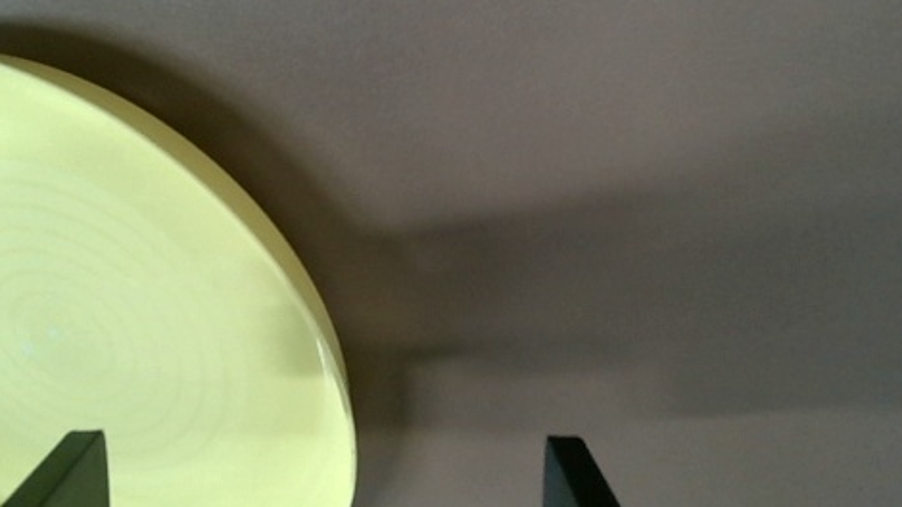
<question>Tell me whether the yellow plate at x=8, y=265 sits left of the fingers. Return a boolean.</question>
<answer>True</answer>
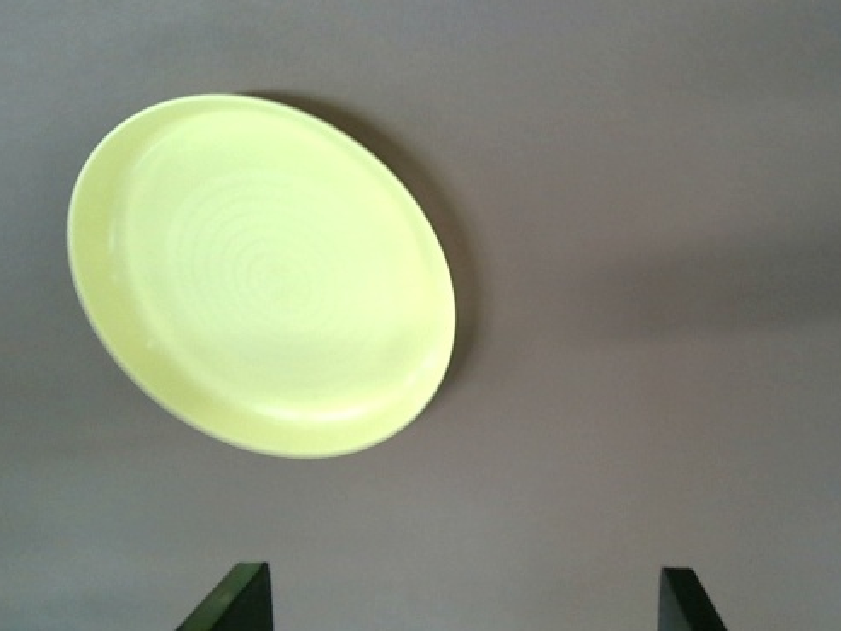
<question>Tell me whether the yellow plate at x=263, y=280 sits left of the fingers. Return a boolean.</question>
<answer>True</answer>
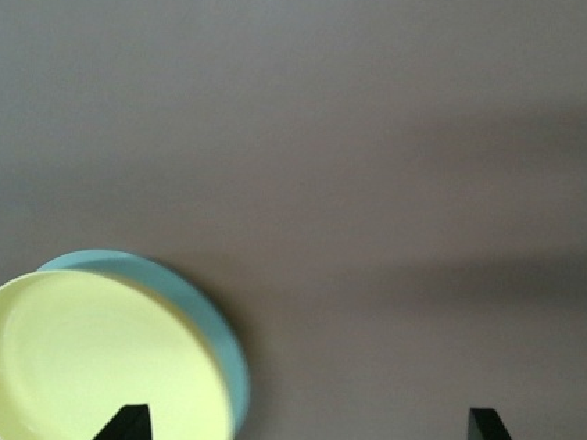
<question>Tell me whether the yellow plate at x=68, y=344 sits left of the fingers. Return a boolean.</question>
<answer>True</answer>
